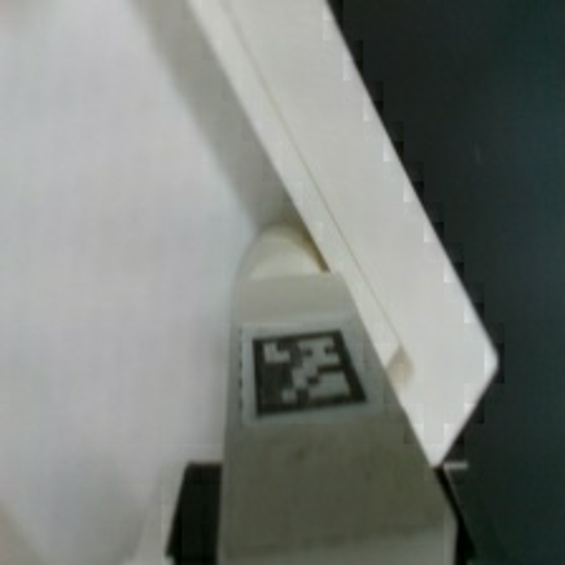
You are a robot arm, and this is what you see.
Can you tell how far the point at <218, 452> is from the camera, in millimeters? About 149 mm
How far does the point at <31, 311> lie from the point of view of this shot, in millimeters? About 137 mm
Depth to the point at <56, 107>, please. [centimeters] About 12.9 cm
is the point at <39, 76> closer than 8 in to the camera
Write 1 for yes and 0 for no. 1
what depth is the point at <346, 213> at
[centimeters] About 11.6 cm
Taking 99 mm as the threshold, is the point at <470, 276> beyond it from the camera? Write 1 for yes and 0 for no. 1
